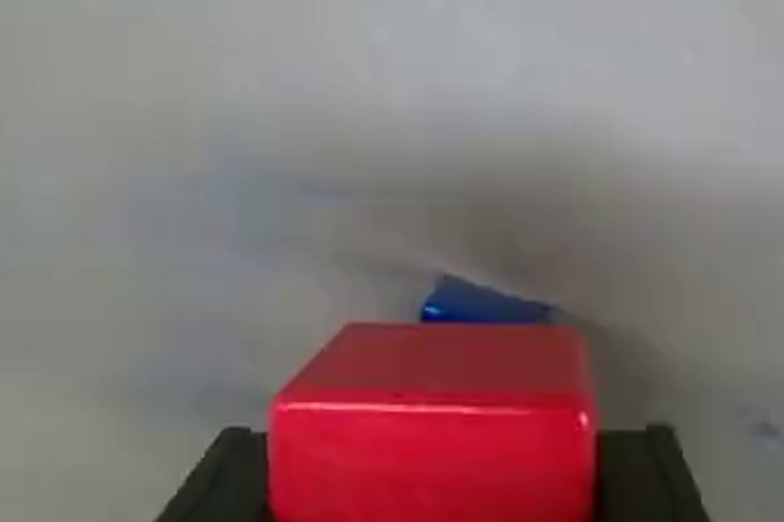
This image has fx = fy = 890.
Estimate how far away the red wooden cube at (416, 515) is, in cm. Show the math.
True size ≈ 4.2 cm
Opposite edges: (277, 515), (589, 515)
Apparent size = 589 - 277 = 312 px
Distance from the camera = focal length × true size / apparent size = 890 × 4.2 / 312 = 12.0 cm
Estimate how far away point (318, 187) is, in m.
0.24
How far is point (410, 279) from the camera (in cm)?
24.0
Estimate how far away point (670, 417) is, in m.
0.24
